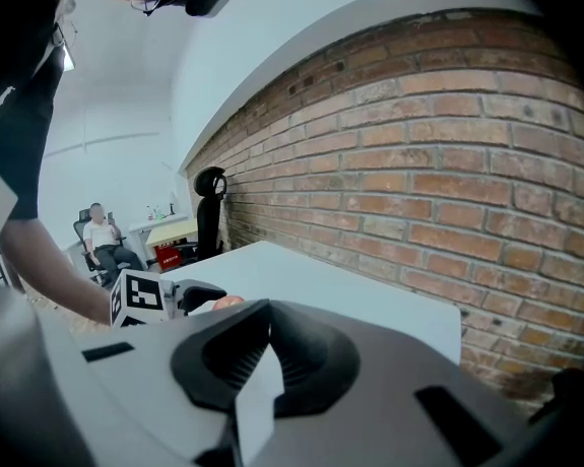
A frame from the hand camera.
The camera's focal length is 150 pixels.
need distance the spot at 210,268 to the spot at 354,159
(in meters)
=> 0.59 m
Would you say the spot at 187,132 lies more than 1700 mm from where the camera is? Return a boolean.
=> false
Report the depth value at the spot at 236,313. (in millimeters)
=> 83 mm
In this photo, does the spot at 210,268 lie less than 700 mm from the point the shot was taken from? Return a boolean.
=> true
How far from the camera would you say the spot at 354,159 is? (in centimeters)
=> 37 cm
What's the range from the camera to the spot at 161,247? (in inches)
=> 64 in
